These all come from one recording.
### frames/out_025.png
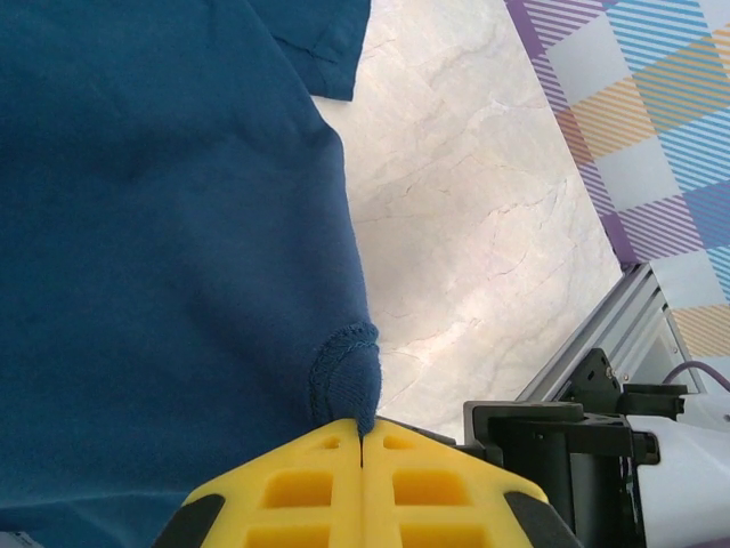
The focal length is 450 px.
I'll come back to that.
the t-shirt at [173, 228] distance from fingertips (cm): 22.1
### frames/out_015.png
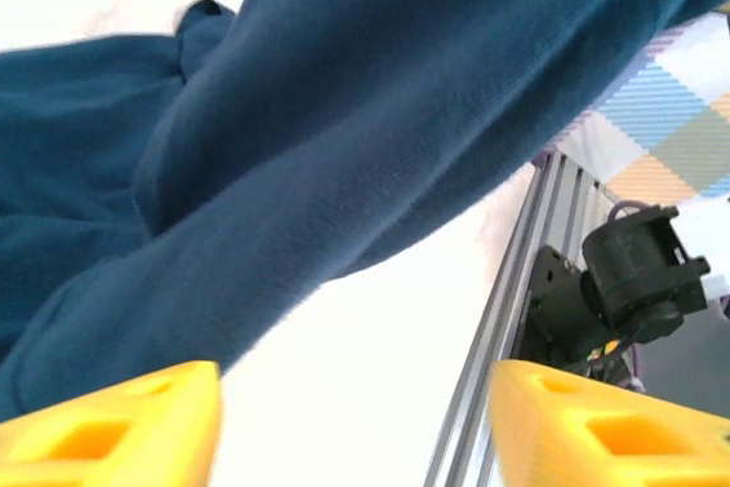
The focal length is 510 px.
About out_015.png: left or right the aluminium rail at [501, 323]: right
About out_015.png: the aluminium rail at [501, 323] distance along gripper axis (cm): 28.9
